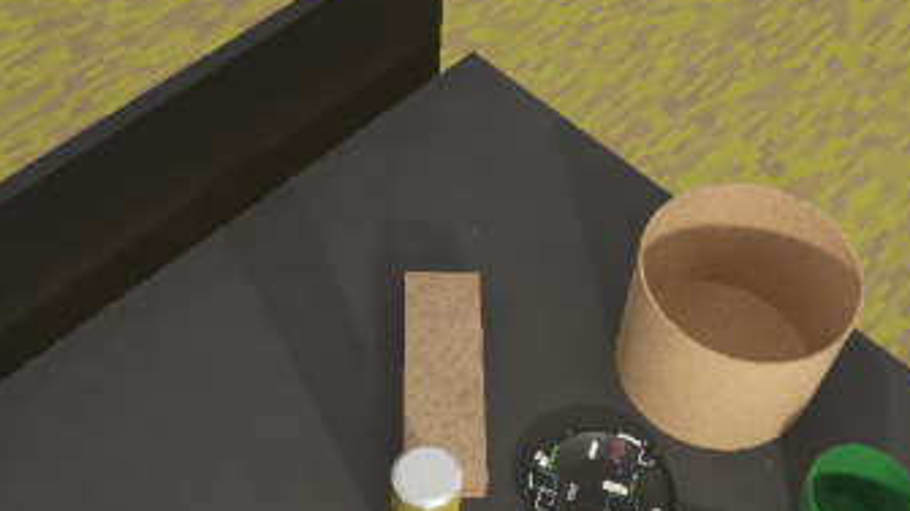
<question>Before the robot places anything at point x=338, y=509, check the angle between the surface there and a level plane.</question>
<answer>Around 0°</answer>
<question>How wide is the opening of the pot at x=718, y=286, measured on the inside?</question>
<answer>Around 19 cm</answer>
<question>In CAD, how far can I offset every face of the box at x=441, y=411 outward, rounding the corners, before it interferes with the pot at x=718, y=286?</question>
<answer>Around 13 cm</answer>
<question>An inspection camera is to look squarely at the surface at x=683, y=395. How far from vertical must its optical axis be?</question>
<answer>Around 89°</answer>
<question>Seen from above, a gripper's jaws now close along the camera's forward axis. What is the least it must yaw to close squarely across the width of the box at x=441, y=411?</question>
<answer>Around 89°</answer>
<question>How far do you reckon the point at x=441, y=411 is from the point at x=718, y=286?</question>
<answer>Around 32 cm</answer>
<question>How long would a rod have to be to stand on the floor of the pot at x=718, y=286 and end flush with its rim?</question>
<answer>Around 14 cm</answer>
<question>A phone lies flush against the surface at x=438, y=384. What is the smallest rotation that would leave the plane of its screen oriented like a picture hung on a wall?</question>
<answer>Around 90°</answer>
